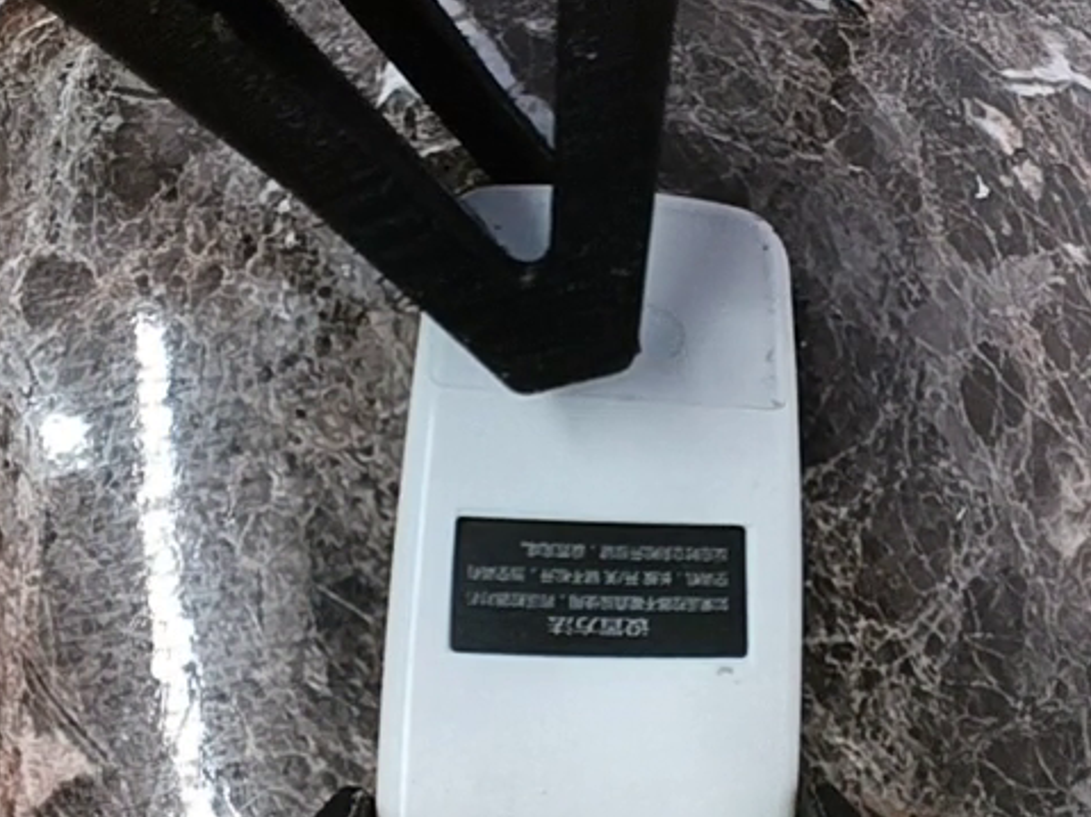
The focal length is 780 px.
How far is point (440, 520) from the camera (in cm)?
9.7
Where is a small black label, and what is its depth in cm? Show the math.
Location: (540, 588)
Edge pixels: (454, 585), (743, 594)
Span in pixels = sqrt((743 - 454)^2 + (594 - 585)^2) = 289 px
Actual span: about 3.6 cm
Distance from the camera = focal length * actual span / span in pixels = 780 * 3.6 / 289 = 9.7 cm
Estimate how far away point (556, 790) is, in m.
0.09
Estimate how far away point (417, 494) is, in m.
0.10
